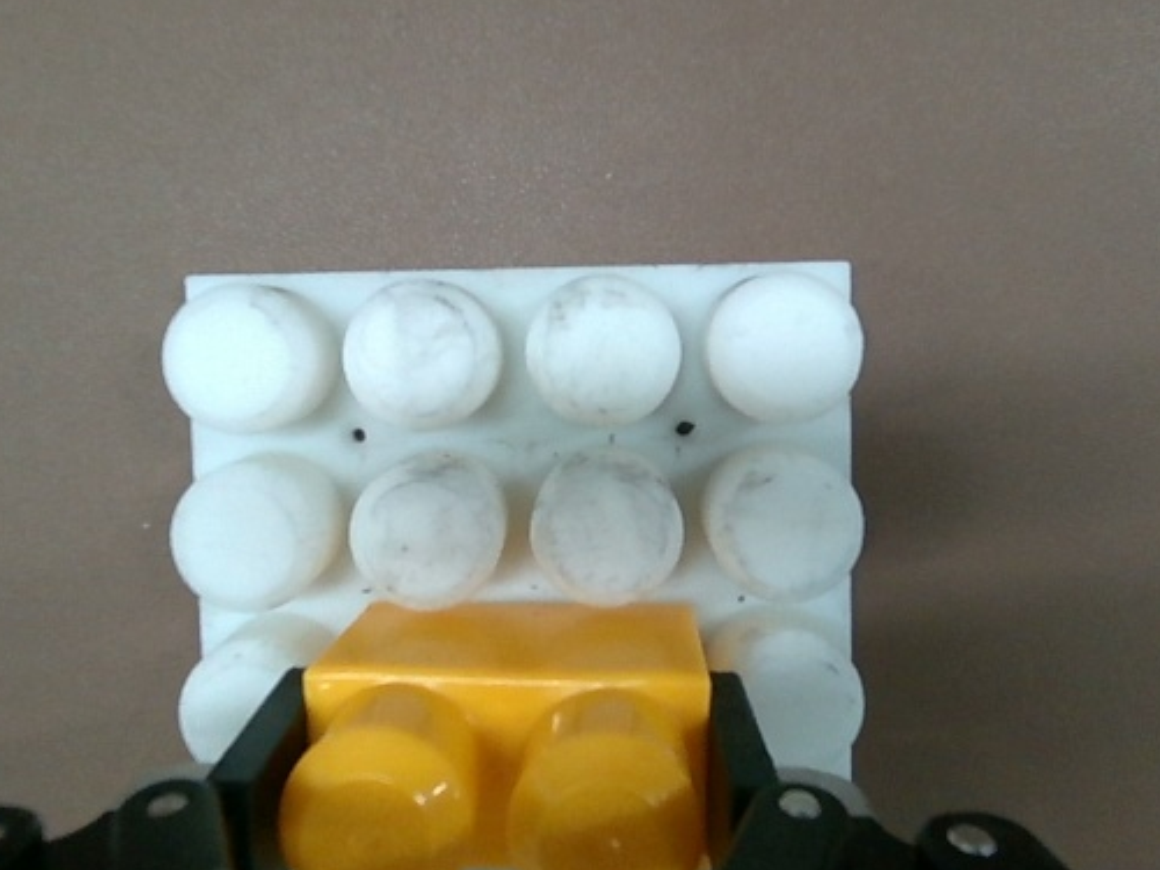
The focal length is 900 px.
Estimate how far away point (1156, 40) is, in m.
0.174
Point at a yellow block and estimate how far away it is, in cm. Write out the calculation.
Pixel: (527, 738)
Endpoints: (302, 760), (704, 760)
Size in pixels = 704 − 302 = 402 px
Physical size ≈ 5.8 cm
Distance = focal length × physical size ÷ size in pixels = 900 × 5.8 ÷ 402 = 13.0 cm
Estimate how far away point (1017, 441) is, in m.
0.179
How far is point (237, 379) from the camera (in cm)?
15.9
